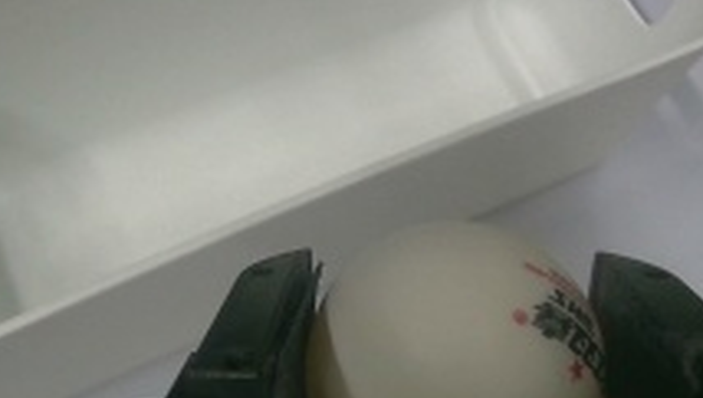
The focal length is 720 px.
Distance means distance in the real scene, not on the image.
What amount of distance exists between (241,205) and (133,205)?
0.135 ft

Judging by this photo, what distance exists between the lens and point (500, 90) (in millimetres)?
304

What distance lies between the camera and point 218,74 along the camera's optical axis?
27.8cm

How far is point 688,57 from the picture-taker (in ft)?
0.67

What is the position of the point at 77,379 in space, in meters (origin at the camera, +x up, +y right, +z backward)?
(-0.057, -0.086, -0.224)

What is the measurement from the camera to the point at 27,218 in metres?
0.27

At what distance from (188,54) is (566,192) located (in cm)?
15.4

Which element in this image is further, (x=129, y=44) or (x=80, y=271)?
(x=80, y=271)

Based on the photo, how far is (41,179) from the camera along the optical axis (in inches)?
10.83

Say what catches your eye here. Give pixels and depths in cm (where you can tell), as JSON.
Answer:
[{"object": "white ball", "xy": [441, 389]}, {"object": "bin", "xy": [179, 93], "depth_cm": 27.7}]

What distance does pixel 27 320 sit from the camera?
6.33 inches

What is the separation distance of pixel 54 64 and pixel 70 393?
0.351 feet

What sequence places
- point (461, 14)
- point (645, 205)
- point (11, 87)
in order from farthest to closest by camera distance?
point (461, 14) > point (645, 205) > point (11, 87)

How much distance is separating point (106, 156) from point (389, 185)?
0.452 ft

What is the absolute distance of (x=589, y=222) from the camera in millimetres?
282

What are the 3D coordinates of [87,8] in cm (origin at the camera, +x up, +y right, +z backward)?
(5.6, -7.8, -22.2)

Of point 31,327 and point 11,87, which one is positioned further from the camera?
point 11,87

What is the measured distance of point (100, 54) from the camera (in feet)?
0.79
